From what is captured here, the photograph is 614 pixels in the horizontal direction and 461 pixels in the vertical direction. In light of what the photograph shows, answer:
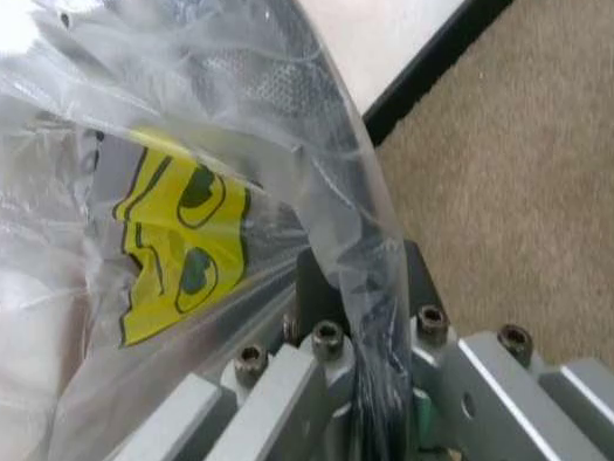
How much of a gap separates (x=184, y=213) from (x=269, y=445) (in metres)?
0.096

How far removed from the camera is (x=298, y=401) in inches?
2.83

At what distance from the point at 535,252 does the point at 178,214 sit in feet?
1.258

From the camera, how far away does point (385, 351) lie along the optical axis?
0.090 meters

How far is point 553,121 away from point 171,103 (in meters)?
0.449

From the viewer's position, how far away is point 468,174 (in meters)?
0.463

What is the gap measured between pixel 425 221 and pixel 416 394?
405 mm

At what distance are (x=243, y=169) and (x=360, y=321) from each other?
55 mm

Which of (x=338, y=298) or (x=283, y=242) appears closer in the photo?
(x=338, y=298)

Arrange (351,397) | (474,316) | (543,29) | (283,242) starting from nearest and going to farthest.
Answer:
(351,397)
(283,242)
(474,316)
(543,29)

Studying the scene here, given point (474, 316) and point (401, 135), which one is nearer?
point (474, 316)

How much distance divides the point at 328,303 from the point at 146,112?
80 millimetres

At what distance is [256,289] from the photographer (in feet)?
0.462

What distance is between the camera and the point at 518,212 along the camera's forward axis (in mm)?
418

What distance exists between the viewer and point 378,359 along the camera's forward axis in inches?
3.56

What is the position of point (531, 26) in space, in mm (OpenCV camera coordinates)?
(288, -196, 480)

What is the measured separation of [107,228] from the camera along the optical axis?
0.153 metres

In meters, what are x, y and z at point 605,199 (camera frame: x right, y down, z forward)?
(0.298, -0.023, 0.374)

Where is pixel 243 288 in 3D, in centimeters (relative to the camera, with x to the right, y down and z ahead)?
(-2.4, 1.6, 14.2)

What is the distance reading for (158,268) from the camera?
149mm

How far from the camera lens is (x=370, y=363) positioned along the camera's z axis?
91 mm

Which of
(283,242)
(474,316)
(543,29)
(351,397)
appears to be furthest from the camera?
(543,29)

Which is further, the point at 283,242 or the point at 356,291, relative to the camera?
the point at 283,242
